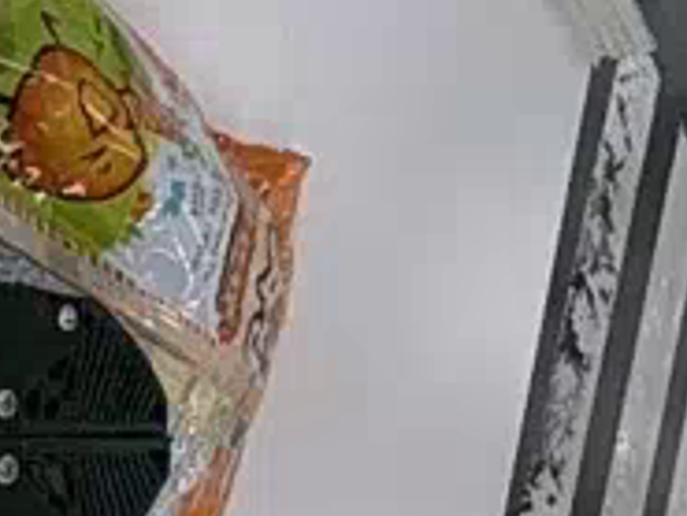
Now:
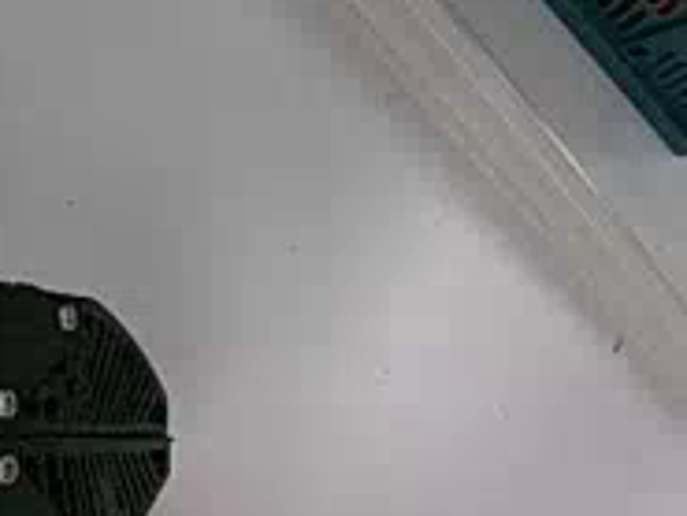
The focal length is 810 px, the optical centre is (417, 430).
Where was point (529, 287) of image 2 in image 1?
out of view
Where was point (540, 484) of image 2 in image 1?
[460, 65]
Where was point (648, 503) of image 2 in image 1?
[541, 98]
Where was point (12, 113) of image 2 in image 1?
out of view
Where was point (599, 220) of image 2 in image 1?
out of view
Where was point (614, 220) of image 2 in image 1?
out of view
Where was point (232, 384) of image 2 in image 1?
out of view
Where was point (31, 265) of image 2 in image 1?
out of view
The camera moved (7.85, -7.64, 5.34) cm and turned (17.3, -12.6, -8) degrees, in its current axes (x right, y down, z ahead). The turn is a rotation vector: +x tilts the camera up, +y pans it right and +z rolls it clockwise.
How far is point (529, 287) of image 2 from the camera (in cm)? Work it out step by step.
Same point in image 1: out of view, so can't triangulate
Depth by eye ≈ 38.2 cm
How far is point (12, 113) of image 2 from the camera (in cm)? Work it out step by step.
Same point in image 1: out of view, so can't triangulate
Depth by eye ≈ 22.2 cm
